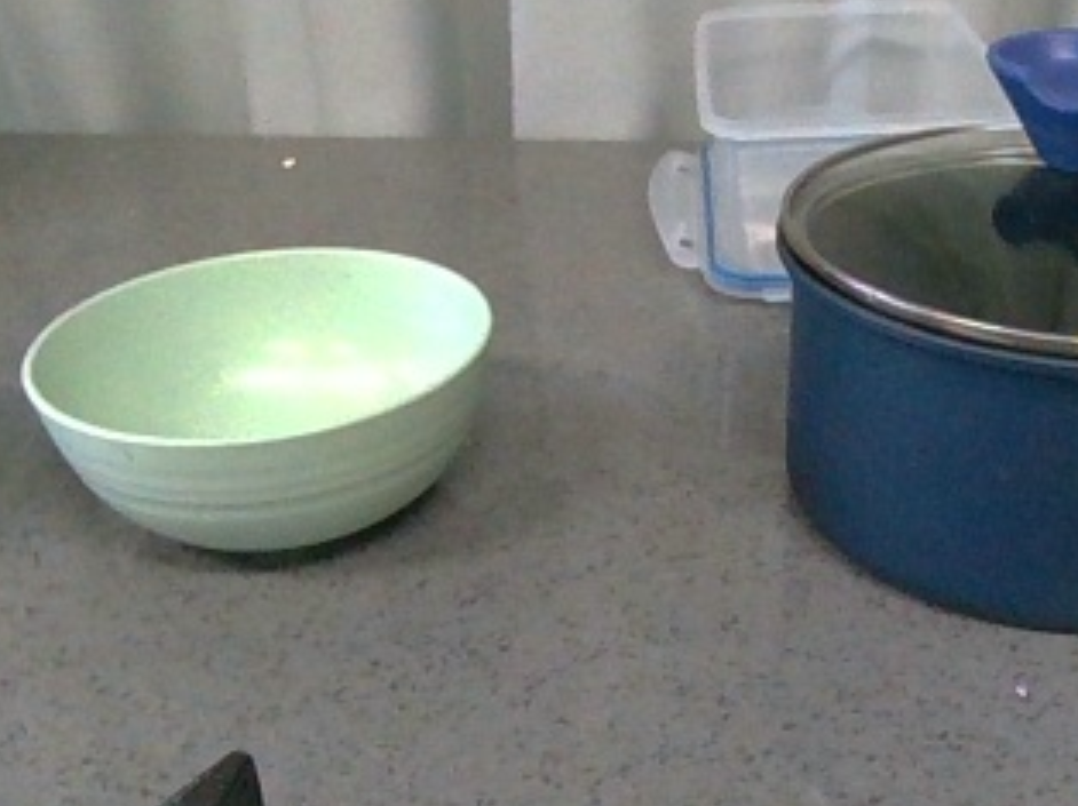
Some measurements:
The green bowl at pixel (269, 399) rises 0.057 m from the table.
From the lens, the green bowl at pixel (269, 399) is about 0.460 m away.
